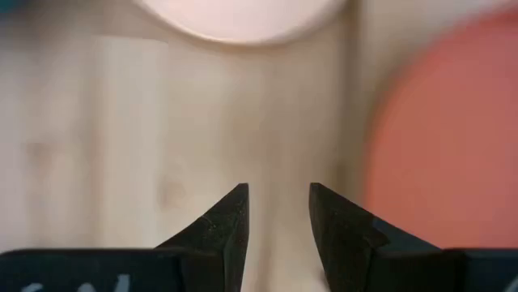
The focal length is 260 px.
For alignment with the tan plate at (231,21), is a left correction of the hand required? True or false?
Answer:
True.
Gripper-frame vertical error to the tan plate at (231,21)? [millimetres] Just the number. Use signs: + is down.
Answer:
-75
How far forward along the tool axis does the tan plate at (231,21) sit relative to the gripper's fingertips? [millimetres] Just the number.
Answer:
113
